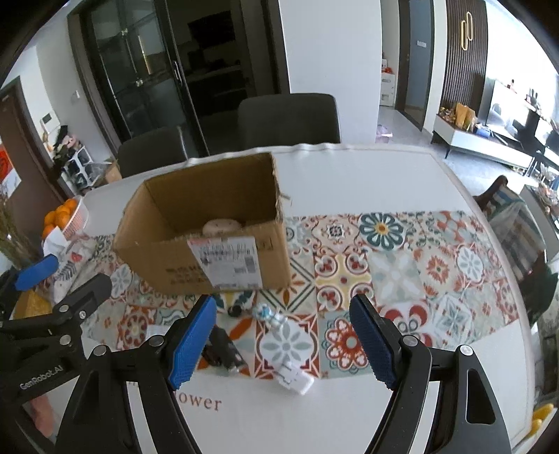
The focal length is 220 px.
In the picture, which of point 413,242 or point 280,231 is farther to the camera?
point 413,242

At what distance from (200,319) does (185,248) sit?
0.159 metres

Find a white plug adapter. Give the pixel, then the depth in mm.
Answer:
(297,379), 211 mm

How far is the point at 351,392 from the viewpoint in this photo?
22.5 centimetres

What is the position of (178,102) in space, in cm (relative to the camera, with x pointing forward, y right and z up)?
(124.4, -79.1, 104.2)

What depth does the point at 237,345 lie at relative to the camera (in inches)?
11.23

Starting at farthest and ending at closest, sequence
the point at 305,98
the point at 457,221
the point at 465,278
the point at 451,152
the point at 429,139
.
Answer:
the point at 429,139
the point at 451,152
the point at 305,98
the point at 457,221
the point at 465,278

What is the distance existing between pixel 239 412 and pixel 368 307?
0.863 feet

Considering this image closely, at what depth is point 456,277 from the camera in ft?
0.969

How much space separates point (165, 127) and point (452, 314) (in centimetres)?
97.0

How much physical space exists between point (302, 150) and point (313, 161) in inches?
2.49

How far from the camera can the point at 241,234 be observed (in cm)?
21.4

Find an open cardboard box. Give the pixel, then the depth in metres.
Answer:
(210, 224), 0.370 metres

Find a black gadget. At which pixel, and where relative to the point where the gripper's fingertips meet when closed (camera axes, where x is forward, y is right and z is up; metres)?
(222, 351), offset (0.126, -0.082, -0.113)

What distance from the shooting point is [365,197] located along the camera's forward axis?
1.437 feet

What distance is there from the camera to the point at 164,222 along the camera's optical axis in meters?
0.380

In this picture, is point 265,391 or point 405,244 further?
point 405,244

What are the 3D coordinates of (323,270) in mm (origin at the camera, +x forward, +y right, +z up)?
(346, 67, -50)

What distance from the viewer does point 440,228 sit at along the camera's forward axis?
365 mm

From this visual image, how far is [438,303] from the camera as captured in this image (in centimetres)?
27.7
